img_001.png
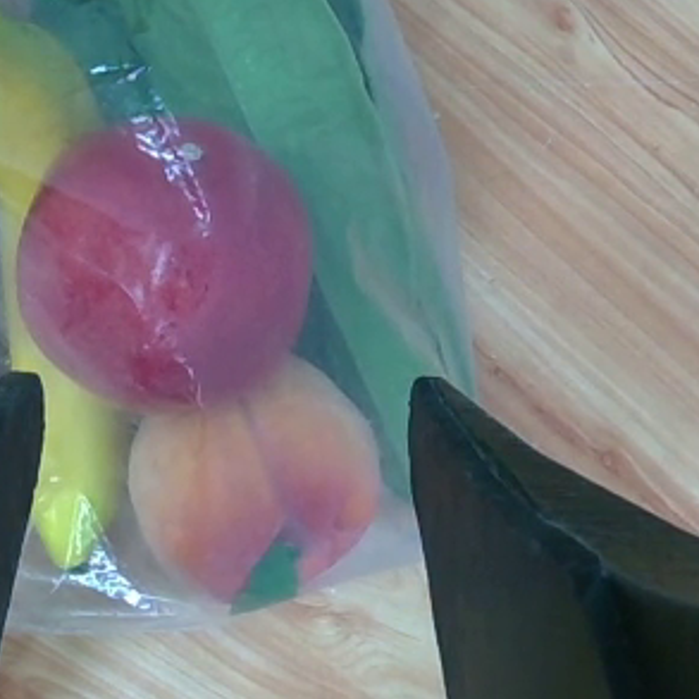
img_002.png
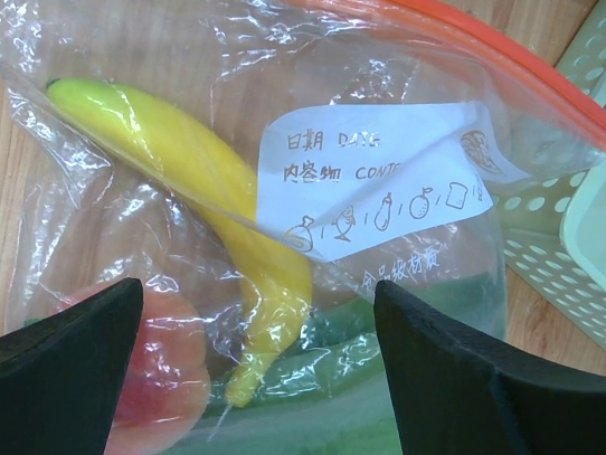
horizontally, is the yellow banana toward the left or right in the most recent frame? left
